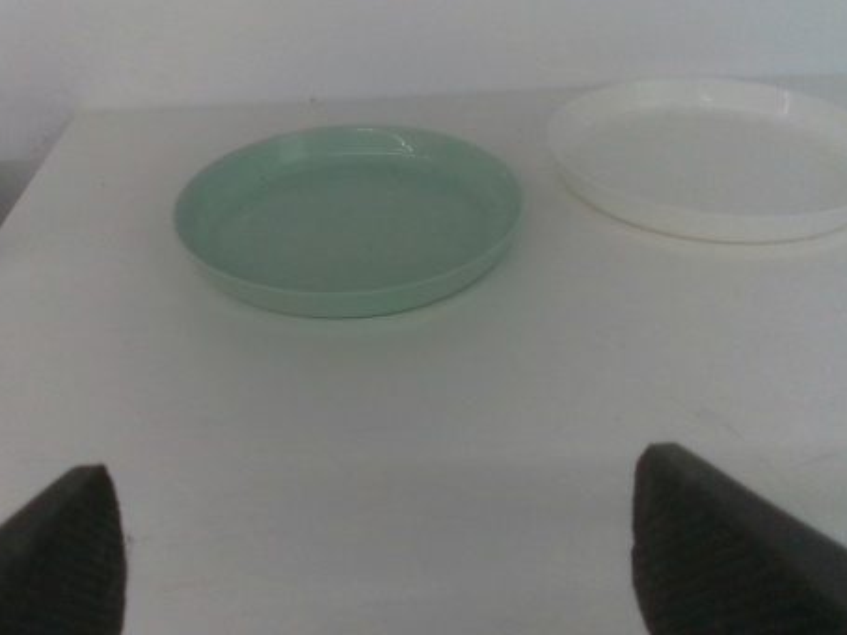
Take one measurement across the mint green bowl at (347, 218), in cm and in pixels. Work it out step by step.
Actual size ≈ 18.4 cm
Edges: (175, 220), (516, 220)
Size in pixels = 516 − 175 = 341 px
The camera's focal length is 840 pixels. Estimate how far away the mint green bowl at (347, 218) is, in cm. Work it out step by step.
Depth = focal length × actual size / size in pixels = 840 × 18.4 / 341 = 45.3 cm
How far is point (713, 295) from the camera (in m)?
0.40
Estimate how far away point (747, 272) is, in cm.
41.4
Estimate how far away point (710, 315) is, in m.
0.39
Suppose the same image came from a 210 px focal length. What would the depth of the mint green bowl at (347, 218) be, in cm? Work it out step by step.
Depth = focal length × actual size / size in pixels = 210 × 18.4 / 341 = 11.3 cm
